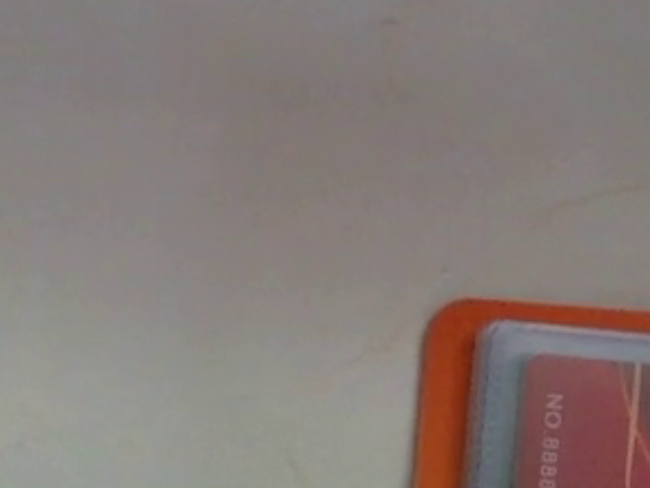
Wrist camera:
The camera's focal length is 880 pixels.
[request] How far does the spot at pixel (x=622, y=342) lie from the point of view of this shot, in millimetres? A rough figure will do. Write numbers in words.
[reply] one hundred fifty-five millimetres
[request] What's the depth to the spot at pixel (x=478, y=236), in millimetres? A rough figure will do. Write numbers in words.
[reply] one hundred fifty-eight millimetres
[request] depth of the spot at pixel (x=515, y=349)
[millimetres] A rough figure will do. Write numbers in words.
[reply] one hundred fifty-one millimetres
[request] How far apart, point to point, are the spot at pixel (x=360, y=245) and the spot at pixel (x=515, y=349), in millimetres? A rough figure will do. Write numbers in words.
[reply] thirty-two millimetres
